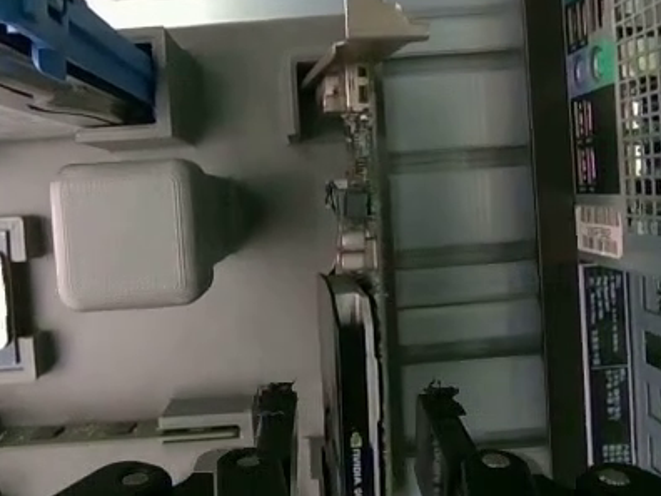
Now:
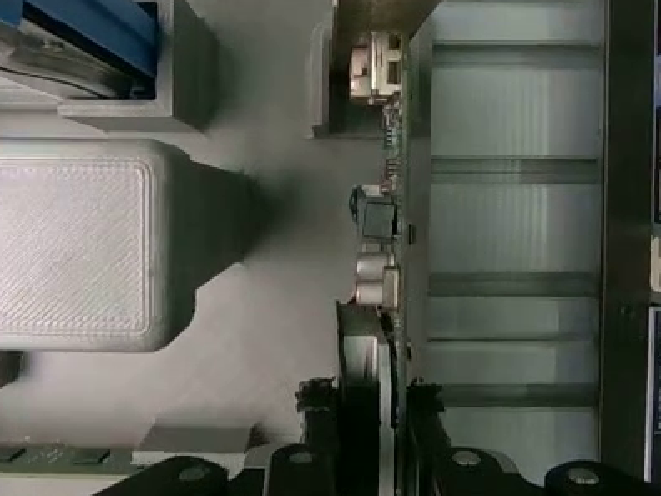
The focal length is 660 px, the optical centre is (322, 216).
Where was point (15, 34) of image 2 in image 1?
[55, 84]
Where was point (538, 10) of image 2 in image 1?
[469, 22]
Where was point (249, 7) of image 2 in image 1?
[226, 37]
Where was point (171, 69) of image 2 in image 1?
[167, 97]
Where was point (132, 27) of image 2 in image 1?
[135, 66]
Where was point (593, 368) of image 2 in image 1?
[537, 319]
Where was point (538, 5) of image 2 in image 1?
[469, 19]
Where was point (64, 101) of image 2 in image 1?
[81, 129]
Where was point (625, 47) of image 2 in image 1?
[541, 50]
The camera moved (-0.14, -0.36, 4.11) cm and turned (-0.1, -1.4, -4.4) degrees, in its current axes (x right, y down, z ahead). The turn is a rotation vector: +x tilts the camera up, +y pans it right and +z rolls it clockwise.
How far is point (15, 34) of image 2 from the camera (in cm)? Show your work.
Same point in image 1: (55, 84)
Lens distortion: small
Corrected for the turn = (55, 84) rotated by (0.1, 1.4, 4.4) degrees = (84, 65)
Disparity in x = 84 − 15 = 69 px
Pixels from centre = 84 − 322 = -238 px
Depth = (focal length × move right − pixels from centre × move ahead) / disparity = (660 × (-0.14) − (-238) × 4.11) / 69 = (-92.4 − (-978.18)) / 69 = 885.78 / 69 = 12.8 cm
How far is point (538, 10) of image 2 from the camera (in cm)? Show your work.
Same point in image 1: (469, 22)
Lens distortion: small
Corrected for the turn = (469, 22) rotated by (0.1, 1.4, 4.4) degrees = (501, 32)
Disparity in x = 501 − 538 = -37 px
Pixels from centre = 501 − 322 = 179 px
Depth = (focal length × move right − pixels from centre × move ahead) / disparity = (660 × (-0.14) − 179 × 4.11) / (-37) = (-92.4 − 735.69) / (-37) = -828.09 / (-37) = 22.4 cm
